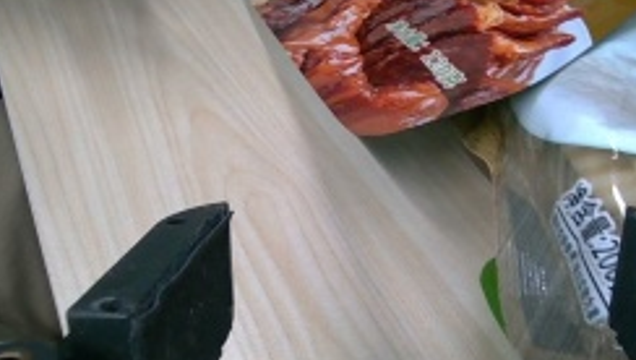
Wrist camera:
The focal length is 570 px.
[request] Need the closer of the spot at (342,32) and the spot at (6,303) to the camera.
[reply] The spot at (342,32) is closer.
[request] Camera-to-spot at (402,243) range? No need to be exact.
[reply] Roughly 175 millimetres.
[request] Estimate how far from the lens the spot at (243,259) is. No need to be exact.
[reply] Approximately 183 millimetres.
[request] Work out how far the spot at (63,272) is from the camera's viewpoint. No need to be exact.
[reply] Estimated at 195 millimetres.
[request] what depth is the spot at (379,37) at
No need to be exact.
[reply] 195 millimetres.
